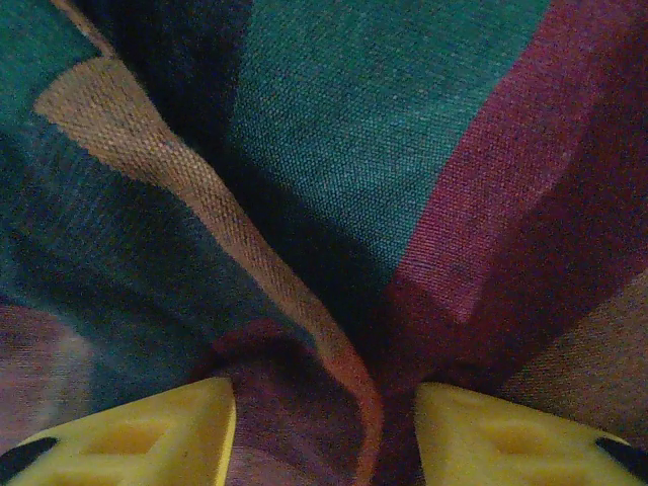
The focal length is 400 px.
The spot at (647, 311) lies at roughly 7.6 cm from the camera.
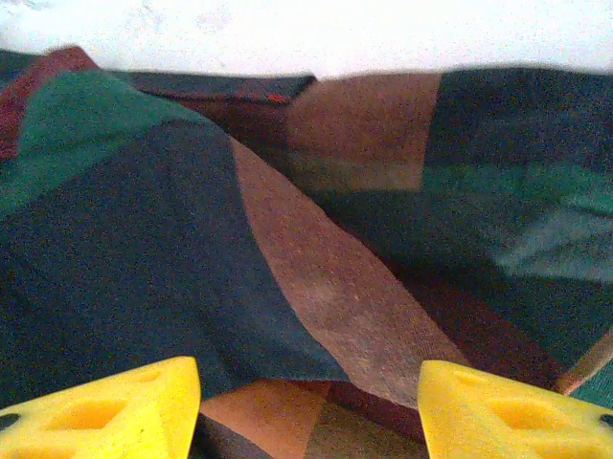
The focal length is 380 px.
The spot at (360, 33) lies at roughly 14.9 cm from the camera.
